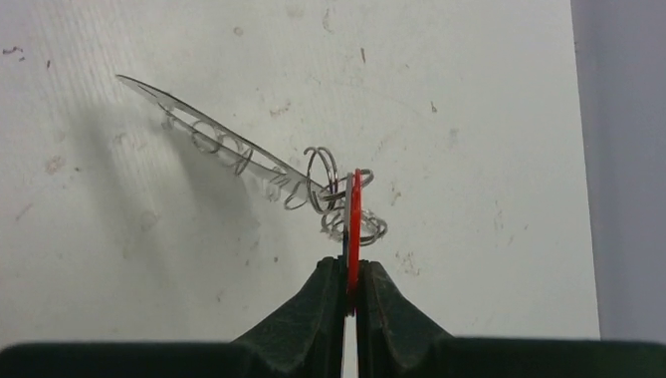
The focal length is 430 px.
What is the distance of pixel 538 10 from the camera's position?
51.2cm

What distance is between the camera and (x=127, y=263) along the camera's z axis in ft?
0.90

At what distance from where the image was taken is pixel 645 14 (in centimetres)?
52.3

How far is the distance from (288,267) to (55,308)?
151mm

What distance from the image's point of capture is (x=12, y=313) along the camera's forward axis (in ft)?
0.80

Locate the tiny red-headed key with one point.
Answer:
[352, 219]

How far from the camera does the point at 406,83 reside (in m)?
0.40

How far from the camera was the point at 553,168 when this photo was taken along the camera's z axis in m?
0.55

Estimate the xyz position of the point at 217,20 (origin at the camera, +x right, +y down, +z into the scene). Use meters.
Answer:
(-0.078, -0.114, 0.302)

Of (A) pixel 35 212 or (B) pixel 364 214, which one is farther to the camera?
(B) pixel 364 214

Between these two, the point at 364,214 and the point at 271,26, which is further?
the point at 364,214

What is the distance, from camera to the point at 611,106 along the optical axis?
1.908 ft

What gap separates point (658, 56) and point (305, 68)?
47.3 cm

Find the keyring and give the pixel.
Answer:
[228,150]

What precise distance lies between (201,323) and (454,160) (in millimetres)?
284

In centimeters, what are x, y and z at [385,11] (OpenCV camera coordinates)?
(4.7, -15.5, 38.3)

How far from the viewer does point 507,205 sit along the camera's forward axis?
491 mm

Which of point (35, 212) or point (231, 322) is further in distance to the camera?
point (231, 322)

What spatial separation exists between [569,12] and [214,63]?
0.48m
